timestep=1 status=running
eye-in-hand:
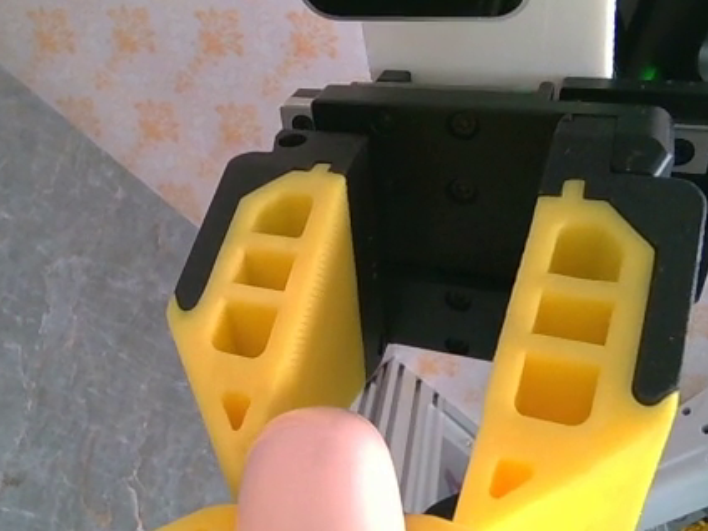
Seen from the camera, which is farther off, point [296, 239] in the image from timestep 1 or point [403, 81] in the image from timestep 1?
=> My answer is point [403, 81] in the image from timestep 1.
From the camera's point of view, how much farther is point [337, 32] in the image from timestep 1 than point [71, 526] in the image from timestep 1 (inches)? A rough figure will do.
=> by 10 inches
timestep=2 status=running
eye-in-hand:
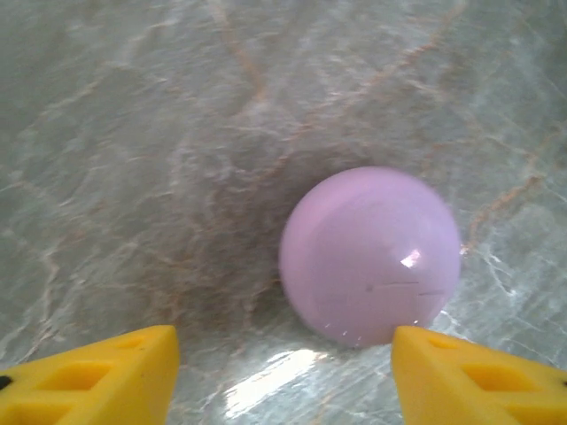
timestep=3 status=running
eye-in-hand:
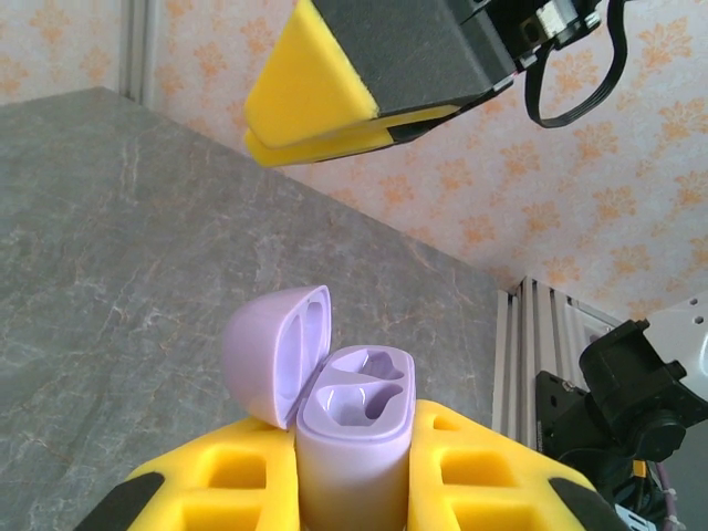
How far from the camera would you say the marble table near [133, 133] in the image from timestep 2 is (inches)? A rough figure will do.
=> Around 4 inches.
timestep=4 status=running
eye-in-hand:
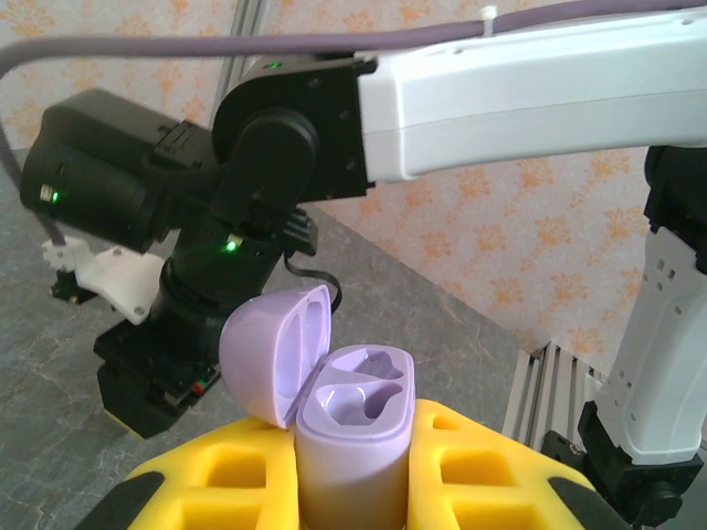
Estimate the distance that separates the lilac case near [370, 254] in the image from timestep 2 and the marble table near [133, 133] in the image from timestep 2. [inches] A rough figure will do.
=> It comes to 3 inches.
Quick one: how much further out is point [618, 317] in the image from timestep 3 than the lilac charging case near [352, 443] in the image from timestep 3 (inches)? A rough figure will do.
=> Around 24 inches deeper.
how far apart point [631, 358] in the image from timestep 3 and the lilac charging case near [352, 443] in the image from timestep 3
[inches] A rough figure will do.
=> About 14 inches.
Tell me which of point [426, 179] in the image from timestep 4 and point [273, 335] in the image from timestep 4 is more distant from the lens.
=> Point [426, 179] in the image from timestep 4 sits farther back.
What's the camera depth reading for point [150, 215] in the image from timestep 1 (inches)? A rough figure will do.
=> It's 26 inches away.
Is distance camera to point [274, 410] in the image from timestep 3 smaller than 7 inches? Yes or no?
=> Yes
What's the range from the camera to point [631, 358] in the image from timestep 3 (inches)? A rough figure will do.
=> That's 14 inches.
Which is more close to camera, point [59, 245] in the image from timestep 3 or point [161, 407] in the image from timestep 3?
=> Point [161, 407] in the image from timestep 3, it seems.
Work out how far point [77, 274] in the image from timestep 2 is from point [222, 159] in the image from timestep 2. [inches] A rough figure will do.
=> The distance is about 2 inches.
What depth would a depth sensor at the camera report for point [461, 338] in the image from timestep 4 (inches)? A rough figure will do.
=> Approximately 25 inches.
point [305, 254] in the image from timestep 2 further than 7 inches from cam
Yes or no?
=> No
